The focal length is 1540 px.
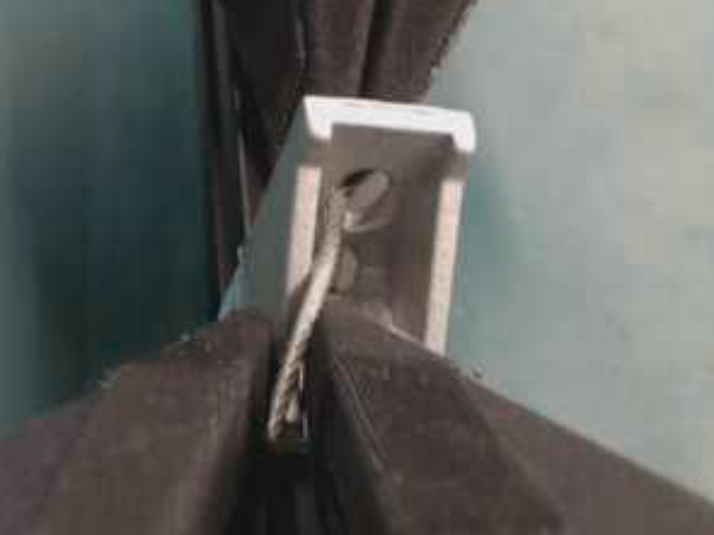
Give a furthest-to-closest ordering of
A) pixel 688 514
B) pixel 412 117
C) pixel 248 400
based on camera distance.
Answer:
pixel 412 117 → pixel 248 400 → pixel 688 514

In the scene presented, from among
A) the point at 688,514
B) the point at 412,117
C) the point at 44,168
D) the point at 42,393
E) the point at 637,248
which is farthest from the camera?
the point at 637,248

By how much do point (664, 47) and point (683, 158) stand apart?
1.08 inches

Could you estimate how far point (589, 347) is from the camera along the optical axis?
0.236 metres

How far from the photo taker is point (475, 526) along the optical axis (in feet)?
0.330

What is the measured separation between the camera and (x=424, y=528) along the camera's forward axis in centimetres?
9.9

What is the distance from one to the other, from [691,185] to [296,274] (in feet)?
0.394

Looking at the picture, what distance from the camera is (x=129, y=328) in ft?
0.701

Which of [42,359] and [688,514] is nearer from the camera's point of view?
[688,514]

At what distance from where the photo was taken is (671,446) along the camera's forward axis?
0.228m

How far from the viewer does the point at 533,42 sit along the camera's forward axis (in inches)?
10.84

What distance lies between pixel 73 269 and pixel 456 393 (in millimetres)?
97

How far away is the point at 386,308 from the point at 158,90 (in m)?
0.082

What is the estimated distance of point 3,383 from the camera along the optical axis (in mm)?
203

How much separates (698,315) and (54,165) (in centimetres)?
10.3

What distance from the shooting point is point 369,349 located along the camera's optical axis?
15.0 cm

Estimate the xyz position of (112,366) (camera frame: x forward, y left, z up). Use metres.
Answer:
(0.209, 0.033, -0.014)

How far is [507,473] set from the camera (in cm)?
11.2

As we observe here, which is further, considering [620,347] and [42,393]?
[620,347]

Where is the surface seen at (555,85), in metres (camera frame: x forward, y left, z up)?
(0.270, -0.034, 0.031)

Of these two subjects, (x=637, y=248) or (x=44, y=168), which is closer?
(x=44, y=168)

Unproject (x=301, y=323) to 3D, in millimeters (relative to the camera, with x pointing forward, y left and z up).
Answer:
(156, 6, -6)
